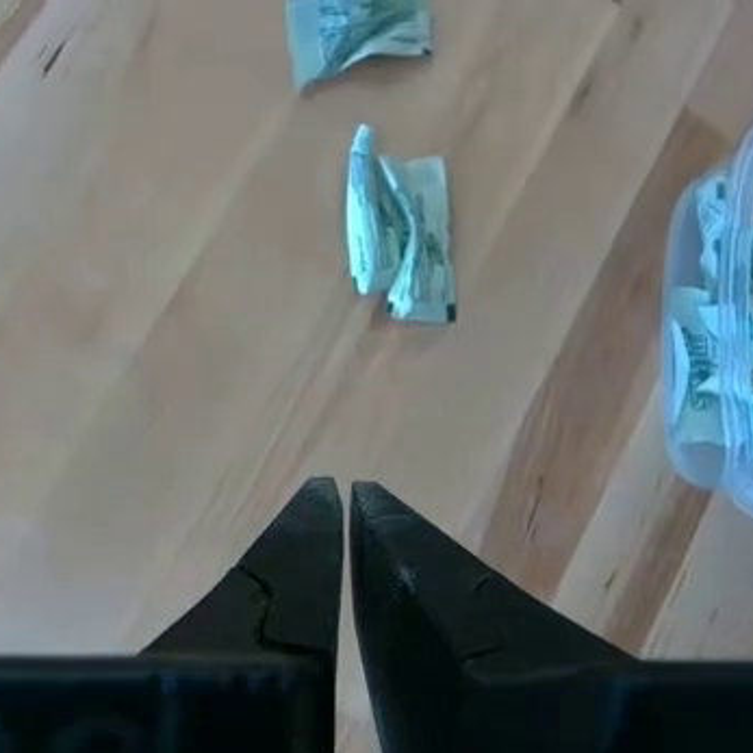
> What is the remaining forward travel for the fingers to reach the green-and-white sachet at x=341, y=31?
Estimated 192 mm.
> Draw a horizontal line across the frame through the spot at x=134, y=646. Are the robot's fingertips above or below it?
In the frame, the robot's fingertips are above the spot at x=134, y=646.
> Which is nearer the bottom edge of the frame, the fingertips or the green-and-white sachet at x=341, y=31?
The fingertips are closer to the bottom edge than the green-and-white sachet at x=341, y=31.
